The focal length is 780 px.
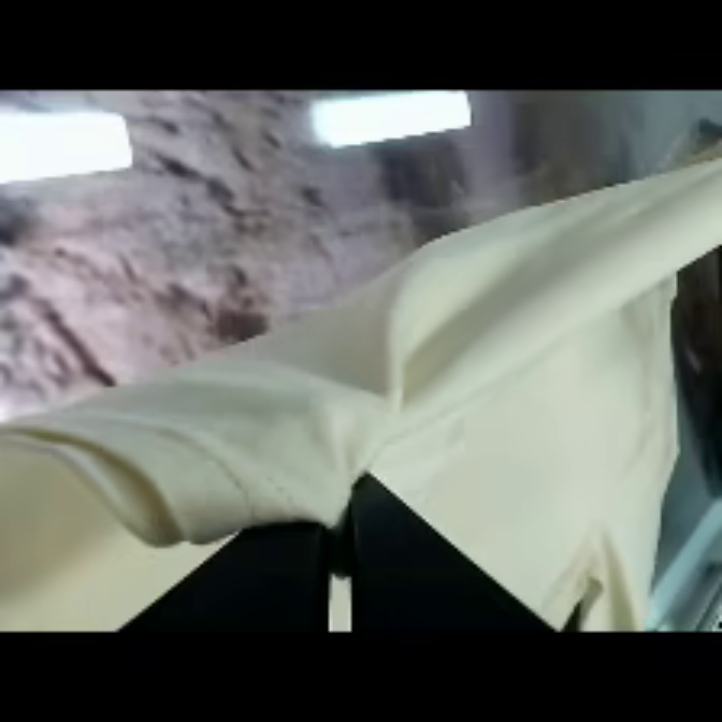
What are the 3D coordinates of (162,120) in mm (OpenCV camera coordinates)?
(-68, -99, 302)

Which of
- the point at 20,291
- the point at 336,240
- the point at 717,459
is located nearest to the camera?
the point at 20,291

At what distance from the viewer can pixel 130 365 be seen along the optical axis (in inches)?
11.75

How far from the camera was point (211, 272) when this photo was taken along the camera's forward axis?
0.323 m

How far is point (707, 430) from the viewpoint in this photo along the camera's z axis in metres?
0.839

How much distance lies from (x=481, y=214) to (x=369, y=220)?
104 millimetres

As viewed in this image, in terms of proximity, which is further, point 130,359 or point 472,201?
point 472,201

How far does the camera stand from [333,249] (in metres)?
0.375

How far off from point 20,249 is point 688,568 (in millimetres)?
761

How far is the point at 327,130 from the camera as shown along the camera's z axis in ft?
1.210

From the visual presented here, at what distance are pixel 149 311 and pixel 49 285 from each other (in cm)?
4.2

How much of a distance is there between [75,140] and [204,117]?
5.8 centimetres

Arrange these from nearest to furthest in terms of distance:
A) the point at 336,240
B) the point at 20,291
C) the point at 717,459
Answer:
the point at 20,291, the point at 336,240, the point at 717,459

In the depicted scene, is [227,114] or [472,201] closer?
[227,114]

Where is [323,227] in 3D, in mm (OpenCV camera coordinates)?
(-6, -69, 367)

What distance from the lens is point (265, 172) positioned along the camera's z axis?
0.340 metres

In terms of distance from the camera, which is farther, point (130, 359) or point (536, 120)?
point (536, 120)

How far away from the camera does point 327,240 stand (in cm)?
37.0

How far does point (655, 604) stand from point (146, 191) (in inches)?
25.80

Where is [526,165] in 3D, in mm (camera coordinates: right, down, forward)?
(123, -135, 501)

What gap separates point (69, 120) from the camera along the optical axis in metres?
0.276

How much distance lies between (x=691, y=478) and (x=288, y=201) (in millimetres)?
635

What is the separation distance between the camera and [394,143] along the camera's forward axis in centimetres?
40.5
